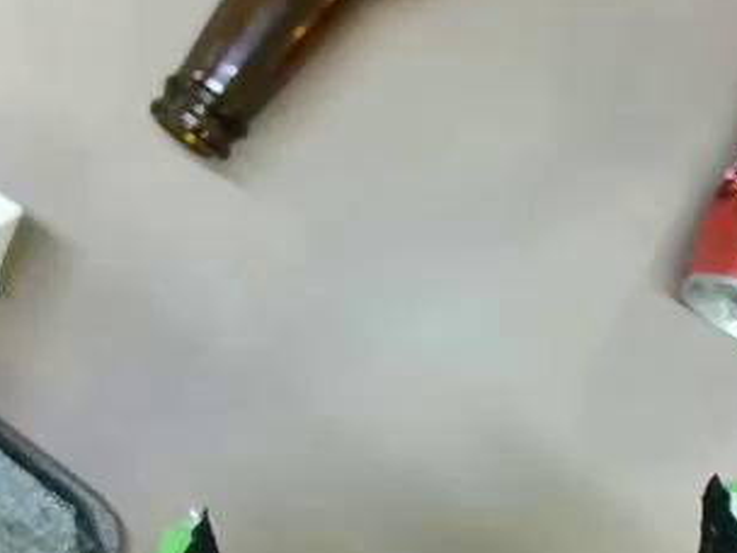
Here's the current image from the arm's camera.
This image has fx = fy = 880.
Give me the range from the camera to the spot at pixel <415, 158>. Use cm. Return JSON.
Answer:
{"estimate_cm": 26}
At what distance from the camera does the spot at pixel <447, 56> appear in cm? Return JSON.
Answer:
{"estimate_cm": 27}
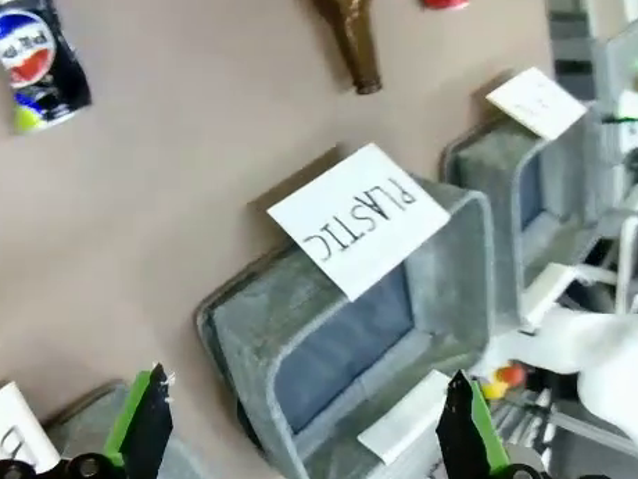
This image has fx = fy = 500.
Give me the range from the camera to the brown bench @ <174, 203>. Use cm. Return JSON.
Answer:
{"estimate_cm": 37}
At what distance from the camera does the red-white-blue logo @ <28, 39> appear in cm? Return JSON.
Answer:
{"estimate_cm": 24}
